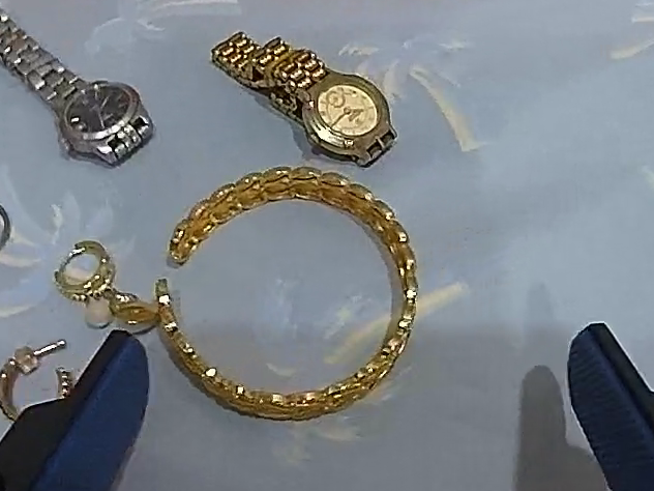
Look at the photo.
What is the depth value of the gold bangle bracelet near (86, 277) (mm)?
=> about 139 millimeters
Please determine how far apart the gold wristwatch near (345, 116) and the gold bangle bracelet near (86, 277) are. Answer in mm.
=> about 75 millimeters
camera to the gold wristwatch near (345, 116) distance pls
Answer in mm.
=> about 163 millimeters
